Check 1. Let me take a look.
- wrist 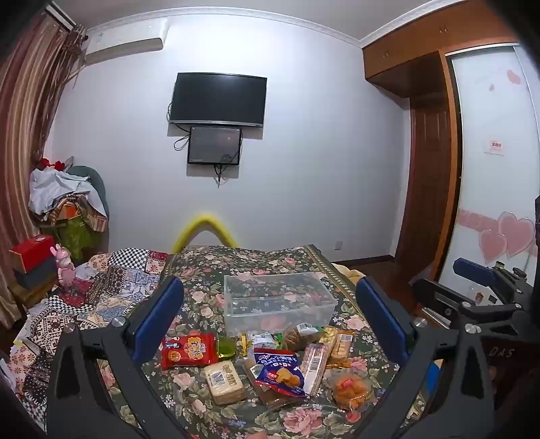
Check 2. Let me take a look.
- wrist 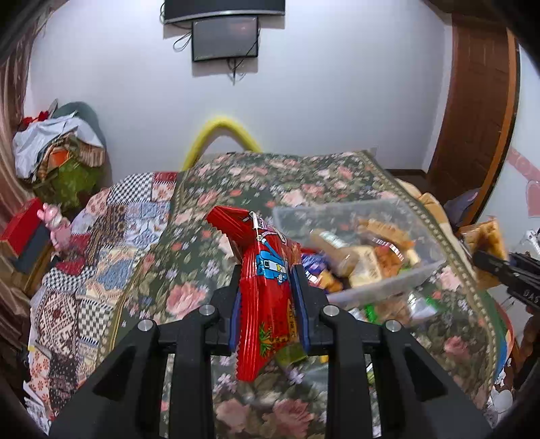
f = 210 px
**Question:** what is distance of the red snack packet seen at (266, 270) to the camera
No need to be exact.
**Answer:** 4 inches

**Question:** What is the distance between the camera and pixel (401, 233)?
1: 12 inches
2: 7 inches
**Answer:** 1

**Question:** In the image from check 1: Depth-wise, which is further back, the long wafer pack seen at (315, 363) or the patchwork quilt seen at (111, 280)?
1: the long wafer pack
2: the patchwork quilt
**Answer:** 2

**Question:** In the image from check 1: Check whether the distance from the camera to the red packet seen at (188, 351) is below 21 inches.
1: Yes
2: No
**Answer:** 1

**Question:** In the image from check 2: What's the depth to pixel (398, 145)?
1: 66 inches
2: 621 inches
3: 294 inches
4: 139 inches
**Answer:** 1

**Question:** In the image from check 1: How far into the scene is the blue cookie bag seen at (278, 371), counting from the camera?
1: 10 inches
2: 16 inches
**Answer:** 1

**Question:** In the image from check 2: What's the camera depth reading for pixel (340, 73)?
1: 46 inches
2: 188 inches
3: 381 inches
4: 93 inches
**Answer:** 1

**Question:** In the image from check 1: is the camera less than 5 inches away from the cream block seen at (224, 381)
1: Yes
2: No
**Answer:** 2

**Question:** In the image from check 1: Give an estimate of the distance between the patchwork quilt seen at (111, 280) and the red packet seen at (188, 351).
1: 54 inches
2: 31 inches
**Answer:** 2

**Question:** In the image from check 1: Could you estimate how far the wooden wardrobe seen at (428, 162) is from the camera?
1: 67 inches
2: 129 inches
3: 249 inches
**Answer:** 1

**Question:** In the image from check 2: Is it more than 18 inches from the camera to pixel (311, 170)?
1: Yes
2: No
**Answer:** 1

